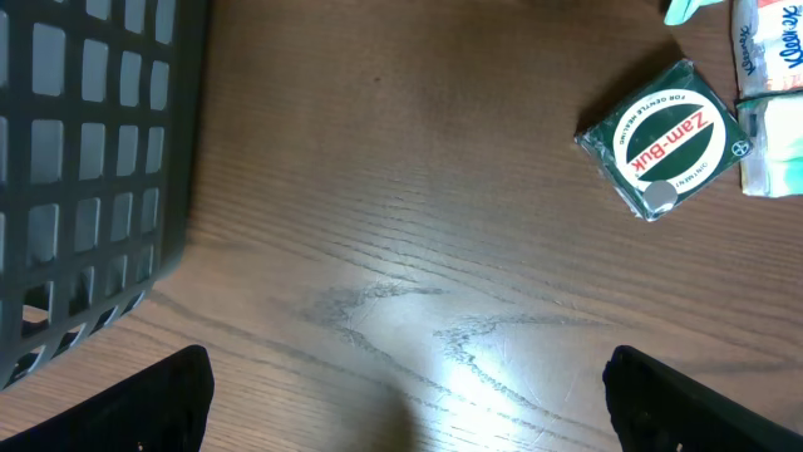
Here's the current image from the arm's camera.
1. What's the left-right separation from the fingertips to the small green Zam-Buk box at pixel (x=670, y=139)?
14 cm to the right
2. In gripper-forward terms, how far away is the small green Zam-Buk box at pixel (x=670, y=139) from the tips?
14 cm
3. Identify whether the end effector should move up or down in the wrist image to point at the small green Zam-Buk box at pixel (x=670, y=139).
up
